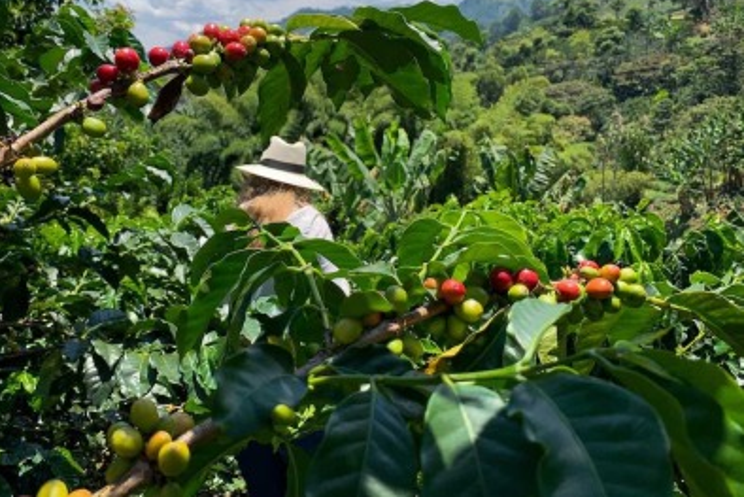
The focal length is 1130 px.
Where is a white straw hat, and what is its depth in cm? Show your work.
Location: (282, 165)
Edge pixels: (238, 165), (323, 188)
Apparent span = sqrt((323 - 238)**2 + (188 - 165)**2) = 88 px
True span ~ 32.6 cm
Distance from the camera = focal length * true span / apparent span = 1130 * 32.6 / 88 = 418.6 cm
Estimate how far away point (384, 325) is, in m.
2.04
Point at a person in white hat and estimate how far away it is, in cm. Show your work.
Location: (278, 205)
Edge pixels: (270, 496), (286, 144)
Apparent span = sqrt((286 - 270)**2 + (496 - 144)**2) = 352 px
True span ~ 125.5 cm
Distance from the camera = focal length * true span / apparent span = 1130 * 125.5 / 352 = 402.9 cm
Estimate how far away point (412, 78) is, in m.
2.32
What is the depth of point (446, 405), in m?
1.86
